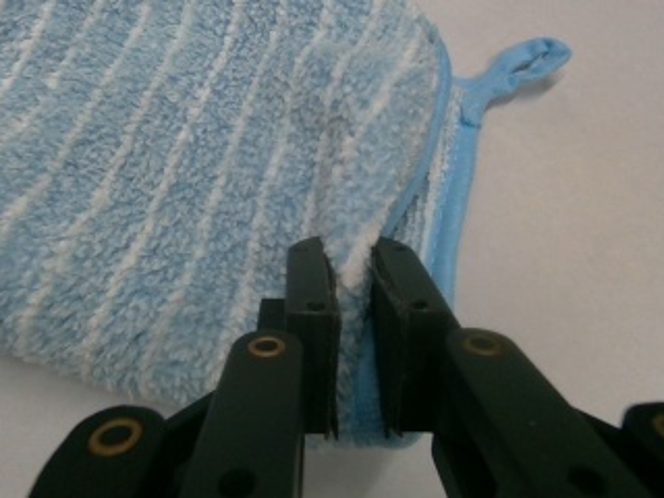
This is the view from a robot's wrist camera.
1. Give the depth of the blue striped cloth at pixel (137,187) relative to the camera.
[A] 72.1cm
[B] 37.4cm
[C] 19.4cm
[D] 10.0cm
[D]
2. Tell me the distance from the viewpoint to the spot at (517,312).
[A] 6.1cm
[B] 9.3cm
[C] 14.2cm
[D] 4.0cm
[C]
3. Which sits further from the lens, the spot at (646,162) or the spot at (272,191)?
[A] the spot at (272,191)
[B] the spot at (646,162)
[B]
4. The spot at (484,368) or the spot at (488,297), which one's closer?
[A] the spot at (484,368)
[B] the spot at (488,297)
[A]
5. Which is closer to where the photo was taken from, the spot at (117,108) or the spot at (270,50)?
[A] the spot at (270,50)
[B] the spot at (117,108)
[B]
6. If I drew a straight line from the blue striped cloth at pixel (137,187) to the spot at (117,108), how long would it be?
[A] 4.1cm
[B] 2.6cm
[B]
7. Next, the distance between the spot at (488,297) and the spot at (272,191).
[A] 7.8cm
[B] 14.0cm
[A]
